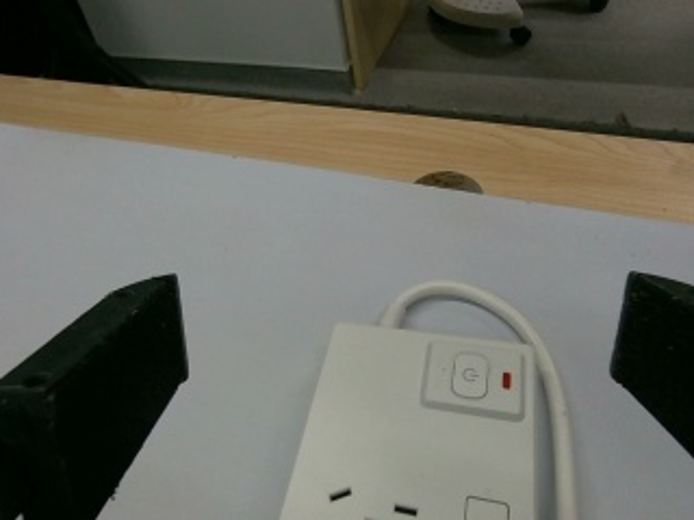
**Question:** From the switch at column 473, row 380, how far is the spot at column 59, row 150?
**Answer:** Straight line: 36.7 cm.

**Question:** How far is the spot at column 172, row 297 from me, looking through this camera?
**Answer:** The depth is 8.7 cm.

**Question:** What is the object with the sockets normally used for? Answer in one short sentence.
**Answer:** It is used to supply mains power to plugged-in electrical devices.

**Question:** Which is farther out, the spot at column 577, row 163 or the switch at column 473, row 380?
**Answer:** The spot at column 577, row 163 lies farther out.

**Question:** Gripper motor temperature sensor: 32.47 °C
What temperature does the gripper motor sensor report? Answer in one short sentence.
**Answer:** The gripper motor sensor reports 32.47 °C.

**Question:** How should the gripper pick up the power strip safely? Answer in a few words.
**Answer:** Grip its sides, avoiding the cable and sockets.

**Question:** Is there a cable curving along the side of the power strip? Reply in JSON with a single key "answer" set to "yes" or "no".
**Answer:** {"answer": "yes"}

